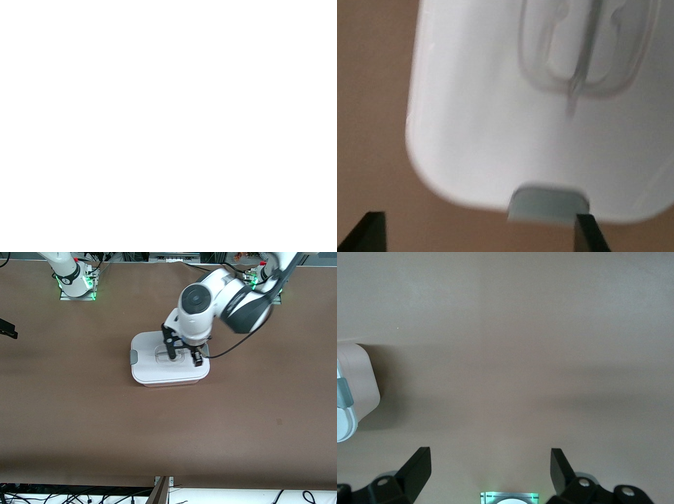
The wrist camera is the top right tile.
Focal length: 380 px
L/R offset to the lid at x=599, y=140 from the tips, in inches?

3.3in to the right, more or less.

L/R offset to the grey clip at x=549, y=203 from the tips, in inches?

1.8in to the right, more or less.

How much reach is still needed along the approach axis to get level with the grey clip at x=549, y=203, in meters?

Roughly 0.129m ahead of the tips.

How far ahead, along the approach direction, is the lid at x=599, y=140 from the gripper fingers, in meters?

0.129m from the fingertips.

